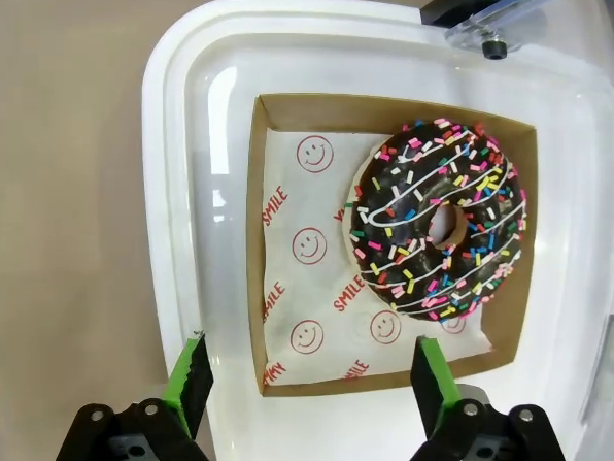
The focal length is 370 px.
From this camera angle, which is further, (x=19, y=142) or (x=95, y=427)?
(x=19, y=142)

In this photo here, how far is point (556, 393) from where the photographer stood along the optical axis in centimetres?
22.8

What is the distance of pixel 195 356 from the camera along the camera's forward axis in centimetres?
13.1

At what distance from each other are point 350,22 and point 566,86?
0.160 meters

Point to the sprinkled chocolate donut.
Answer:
(437, 220)

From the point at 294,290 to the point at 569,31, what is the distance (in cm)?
27.2

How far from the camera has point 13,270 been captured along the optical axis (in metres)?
0.162

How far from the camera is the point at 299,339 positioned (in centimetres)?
18.3

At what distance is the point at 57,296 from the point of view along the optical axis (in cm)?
16.9

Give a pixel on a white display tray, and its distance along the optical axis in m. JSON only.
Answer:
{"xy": [170, 194], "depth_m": 0.150}

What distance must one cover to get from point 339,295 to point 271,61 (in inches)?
4.67

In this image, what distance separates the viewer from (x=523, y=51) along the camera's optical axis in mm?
175

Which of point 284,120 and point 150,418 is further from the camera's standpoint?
point 284,120

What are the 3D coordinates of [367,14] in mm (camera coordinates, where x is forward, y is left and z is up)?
(151, -28, 100)

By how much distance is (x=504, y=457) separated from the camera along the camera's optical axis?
0.087m

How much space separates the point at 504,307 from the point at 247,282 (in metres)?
0.140

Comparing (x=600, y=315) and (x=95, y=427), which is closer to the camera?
(x=95, y=427)

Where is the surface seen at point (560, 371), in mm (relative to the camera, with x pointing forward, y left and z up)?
(226, -197, -107)

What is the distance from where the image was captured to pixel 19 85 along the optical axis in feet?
0.494
